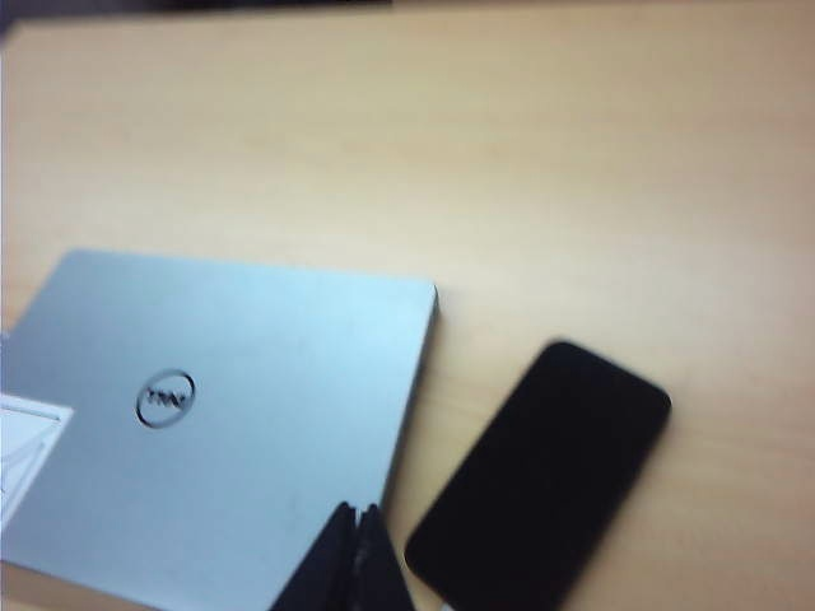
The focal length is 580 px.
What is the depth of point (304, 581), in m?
0.08
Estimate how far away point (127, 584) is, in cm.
31.7
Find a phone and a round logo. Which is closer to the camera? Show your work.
Phone: at (504, 540), depth ≈ 30.4 cm
Round logo: at (166, 397), depth ≈ 38.3 cm
Comparison: 30.4 < 38.3
Closer to the camera: phone
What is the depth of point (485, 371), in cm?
37.5
